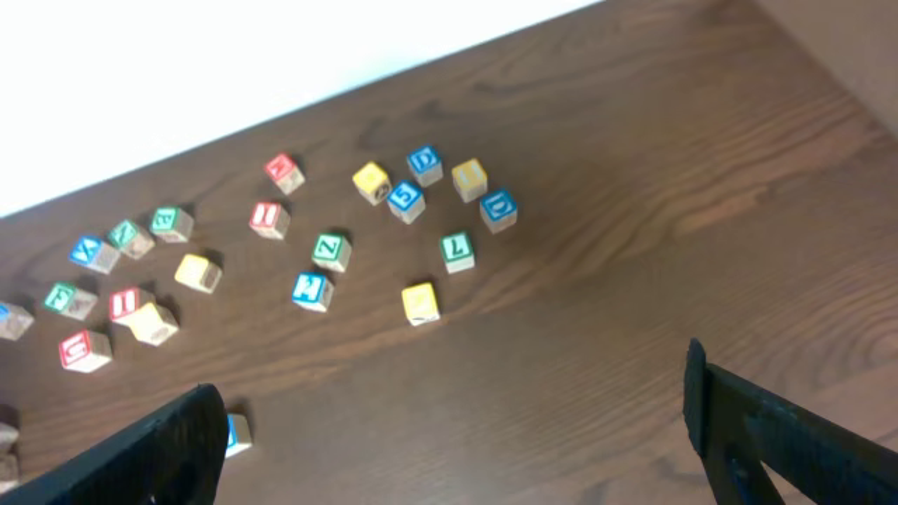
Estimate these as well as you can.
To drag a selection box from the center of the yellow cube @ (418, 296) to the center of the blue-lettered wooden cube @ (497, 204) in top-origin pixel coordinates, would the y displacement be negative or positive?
negative
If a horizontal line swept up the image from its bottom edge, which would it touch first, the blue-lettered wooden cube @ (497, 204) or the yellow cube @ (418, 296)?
the yellow cube
